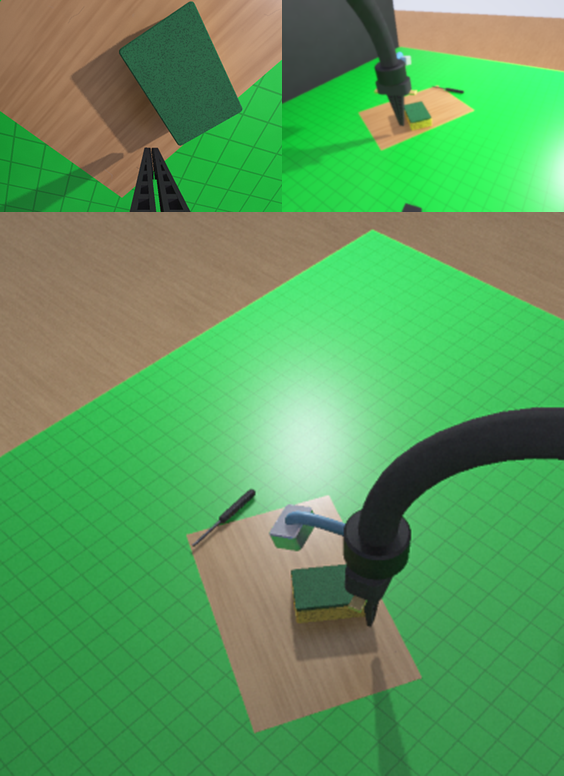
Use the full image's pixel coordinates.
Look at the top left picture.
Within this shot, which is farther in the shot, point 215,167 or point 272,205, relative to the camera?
point 272,205

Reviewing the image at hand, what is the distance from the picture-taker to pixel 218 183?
20.2cm

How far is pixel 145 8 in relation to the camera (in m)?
0.142

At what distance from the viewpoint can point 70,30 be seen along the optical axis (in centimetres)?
14.4

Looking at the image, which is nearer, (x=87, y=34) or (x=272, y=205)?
(x=87, y=34)

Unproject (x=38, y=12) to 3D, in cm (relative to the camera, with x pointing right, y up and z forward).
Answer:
(-8.4, 7.6, 13.9)

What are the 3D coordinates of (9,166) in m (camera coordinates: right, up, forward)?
(-0.140, -0.064, 0.182)

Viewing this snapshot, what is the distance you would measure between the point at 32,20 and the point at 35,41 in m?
0.016

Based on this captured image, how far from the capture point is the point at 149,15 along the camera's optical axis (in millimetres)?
144

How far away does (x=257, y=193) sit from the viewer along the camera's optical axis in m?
0.210

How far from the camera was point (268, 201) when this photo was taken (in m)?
0.215

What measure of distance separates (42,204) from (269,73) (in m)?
0.283

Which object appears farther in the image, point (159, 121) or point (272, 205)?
point (272, 205)

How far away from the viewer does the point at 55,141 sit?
175 mm

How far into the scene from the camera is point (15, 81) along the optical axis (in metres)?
0.155

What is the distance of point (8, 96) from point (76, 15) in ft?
0.322

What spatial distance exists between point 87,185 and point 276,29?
0.245m
